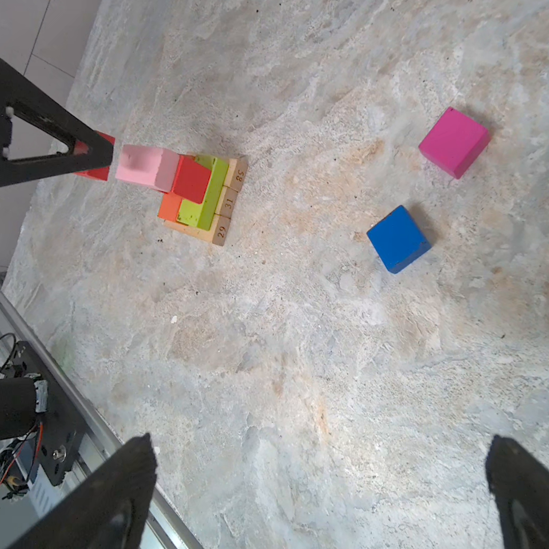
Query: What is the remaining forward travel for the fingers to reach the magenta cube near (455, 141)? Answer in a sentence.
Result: Ignoring sideways offset, the magenta cube near (455, 141) is ahead of the fingertips along the gripper's pointing direction by 6.4in.
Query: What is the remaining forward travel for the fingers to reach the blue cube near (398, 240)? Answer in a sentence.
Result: Ignoring sideways offset, the blue cube near (398, 240) is ahead of the fingertips along the gripper's pointing direction by 5.7in.
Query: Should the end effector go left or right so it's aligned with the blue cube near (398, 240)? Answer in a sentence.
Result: With the gripper as reference, the blue cube near (398, 240) sits to the right.
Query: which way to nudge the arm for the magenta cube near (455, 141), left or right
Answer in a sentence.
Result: With respect to the fingers, the magenta cube near (455, 141) is located on the right.
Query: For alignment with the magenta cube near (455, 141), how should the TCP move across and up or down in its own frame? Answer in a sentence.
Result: The sideways and vertical offset from the gripper's axis to the magenta cube near (455, 141) is 3.4in to the right and 1.8in up.
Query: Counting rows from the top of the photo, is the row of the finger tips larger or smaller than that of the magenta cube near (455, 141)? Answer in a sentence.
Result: The row number is larger for the finger tips.
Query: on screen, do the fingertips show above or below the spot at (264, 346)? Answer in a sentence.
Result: The fingertips appear below the spot at (264, 346) in the image.
